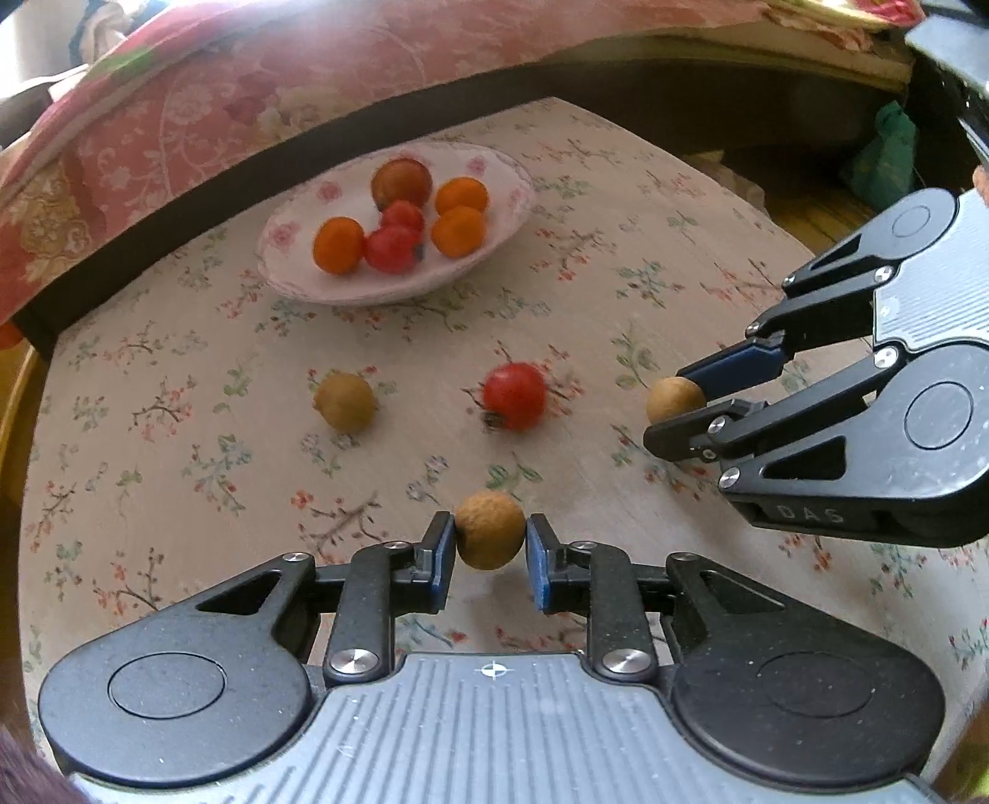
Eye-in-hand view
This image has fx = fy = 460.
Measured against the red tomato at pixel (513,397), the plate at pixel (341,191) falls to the left in the image.
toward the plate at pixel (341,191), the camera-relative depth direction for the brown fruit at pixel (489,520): farther
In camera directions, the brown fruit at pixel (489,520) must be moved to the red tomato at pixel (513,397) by 1 centimetre to the right, 4 centimetres up and 4 centimetres forward.
